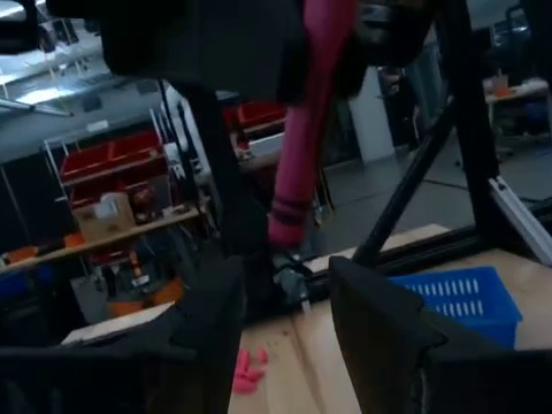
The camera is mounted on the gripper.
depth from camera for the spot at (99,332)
63.2 cm
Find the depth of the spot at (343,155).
495.3 cm
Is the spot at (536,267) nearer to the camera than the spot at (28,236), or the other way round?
the spot at (536,267)
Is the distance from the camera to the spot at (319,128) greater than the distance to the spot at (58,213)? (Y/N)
N
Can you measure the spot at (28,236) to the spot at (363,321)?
444.0 cm
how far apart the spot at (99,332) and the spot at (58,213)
370.9 cm
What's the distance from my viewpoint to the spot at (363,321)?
8.2 cm
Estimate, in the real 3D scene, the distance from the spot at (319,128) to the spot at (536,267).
54.7 cm
